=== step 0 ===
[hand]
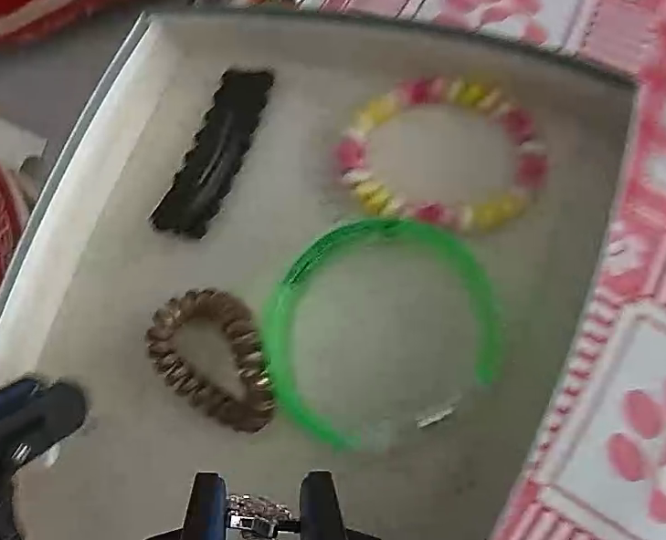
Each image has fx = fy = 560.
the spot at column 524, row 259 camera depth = 0.177 meters.
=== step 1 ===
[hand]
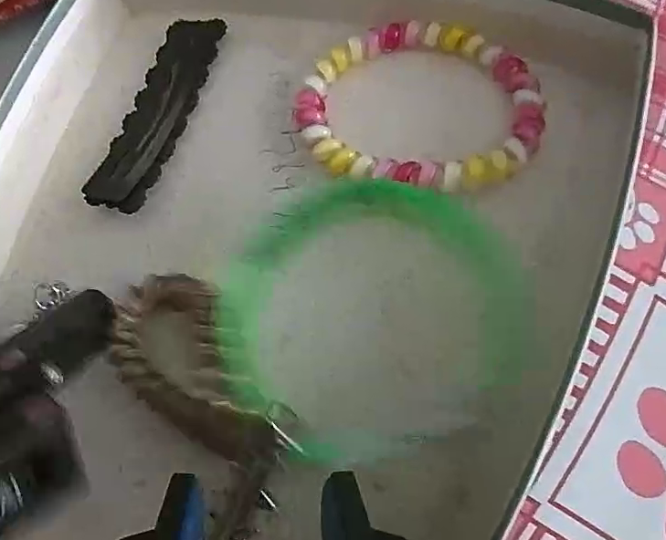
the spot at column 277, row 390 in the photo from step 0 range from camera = 0.180 meters.
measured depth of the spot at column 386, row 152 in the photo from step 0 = 0.204 meters.
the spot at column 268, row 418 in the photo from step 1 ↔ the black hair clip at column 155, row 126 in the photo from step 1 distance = 0.109 meters.
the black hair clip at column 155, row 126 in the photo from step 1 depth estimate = 0.186 meters.
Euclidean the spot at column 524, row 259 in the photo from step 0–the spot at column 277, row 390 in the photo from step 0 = 0.092 meters.
